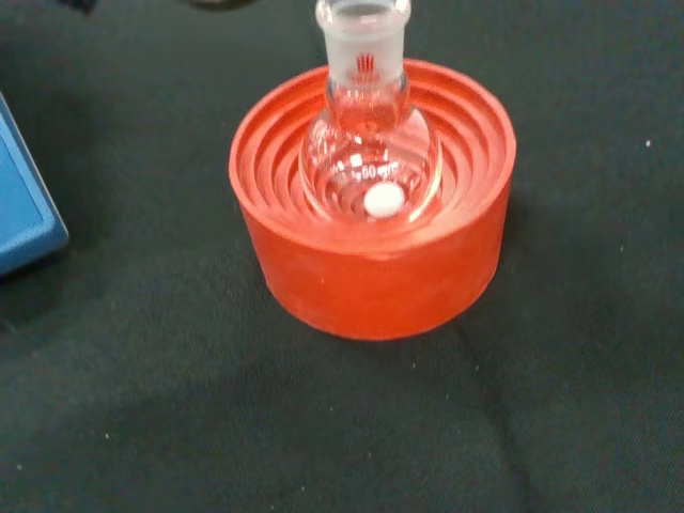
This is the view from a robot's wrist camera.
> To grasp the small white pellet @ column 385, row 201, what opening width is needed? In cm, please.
1.2
